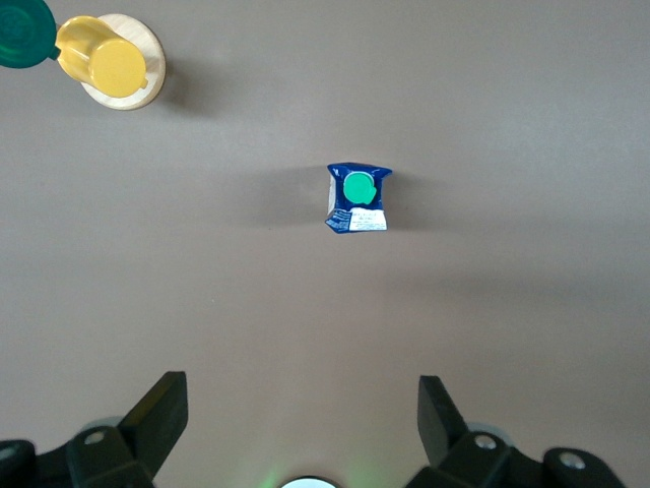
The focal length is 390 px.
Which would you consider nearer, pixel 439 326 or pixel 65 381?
pixel 439 326

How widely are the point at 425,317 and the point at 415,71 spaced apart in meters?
0.378

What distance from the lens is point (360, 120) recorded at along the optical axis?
0.586 metres

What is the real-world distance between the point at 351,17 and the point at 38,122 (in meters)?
0.505

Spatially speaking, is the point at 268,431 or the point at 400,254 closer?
the point at 400,254

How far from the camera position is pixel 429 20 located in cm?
55.6

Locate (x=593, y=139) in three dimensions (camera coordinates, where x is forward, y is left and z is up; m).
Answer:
(0.577, -0.393, 0.161)

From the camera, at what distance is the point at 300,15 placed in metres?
0.562

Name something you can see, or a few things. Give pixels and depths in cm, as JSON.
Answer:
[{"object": "milk", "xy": [358, 198], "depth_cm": 40.5}]

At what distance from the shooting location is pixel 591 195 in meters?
0.592

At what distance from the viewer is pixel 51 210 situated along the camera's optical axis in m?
0.632

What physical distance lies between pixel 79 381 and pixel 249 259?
1.260 ft

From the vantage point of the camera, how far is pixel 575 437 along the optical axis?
0.671 metres

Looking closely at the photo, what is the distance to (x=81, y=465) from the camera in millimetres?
93

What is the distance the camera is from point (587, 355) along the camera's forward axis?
642 mm

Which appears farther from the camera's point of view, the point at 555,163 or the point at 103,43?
the point at 555,163

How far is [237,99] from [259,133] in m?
0.060

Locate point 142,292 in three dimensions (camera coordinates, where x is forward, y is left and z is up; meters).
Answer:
(0.653, 0.309, -0.073)
